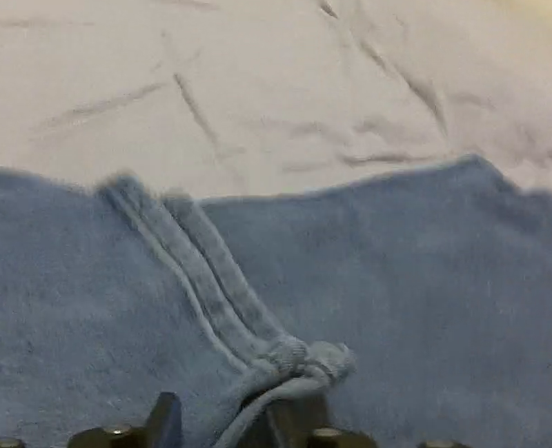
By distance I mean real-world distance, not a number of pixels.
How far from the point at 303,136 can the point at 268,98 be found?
70 millimetres

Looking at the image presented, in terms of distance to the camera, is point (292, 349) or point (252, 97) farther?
point (252, 97)

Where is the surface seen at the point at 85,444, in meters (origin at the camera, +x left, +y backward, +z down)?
(0.037, -0.088, 0.043)

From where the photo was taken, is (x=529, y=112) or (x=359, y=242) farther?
(x=529, y=112)

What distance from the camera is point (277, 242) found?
0.27 meters

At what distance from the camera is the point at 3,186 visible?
20.8 cm

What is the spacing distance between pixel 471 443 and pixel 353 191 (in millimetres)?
182

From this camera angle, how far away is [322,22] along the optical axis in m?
0.78

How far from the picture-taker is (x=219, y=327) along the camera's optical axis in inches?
7.39

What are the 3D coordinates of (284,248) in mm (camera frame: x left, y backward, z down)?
(-5, -269, 13)

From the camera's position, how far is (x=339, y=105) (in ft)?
1.79

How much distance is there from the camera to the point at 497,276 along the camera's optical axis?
11.81 inches

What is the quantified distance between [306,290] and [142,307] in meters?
0.09

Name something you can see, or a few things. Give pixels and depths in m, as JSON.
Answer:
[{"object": "white bed", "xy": [101, 52], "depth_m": 0.503}, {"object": "stitched leg hem", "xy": [294, 359], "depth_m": 0.176}]

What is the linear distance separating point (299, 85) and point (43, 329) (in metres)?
0.45

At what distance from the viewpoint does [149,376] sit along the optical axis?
0.17 meters

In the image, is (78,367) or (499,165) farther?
(499,165)

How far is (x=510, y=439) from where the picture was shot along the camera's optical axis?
202 mm
